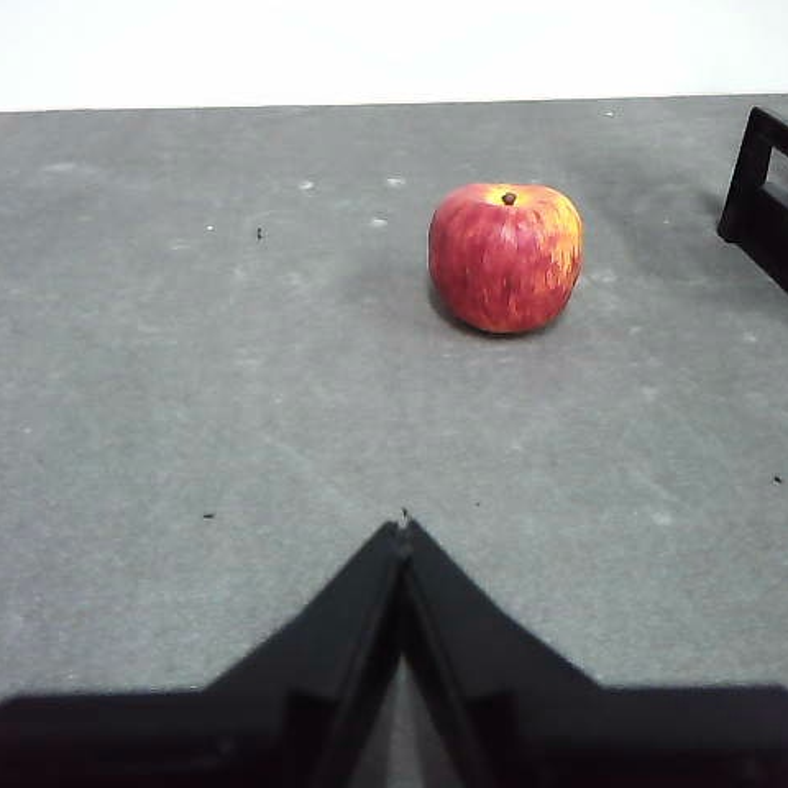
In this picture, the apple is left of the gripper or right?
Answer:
Right
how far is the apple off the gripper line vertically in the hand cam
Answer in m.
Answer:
0.019 m up
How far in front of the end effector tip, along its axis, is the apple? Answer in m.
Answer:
Approx. 0.236 m
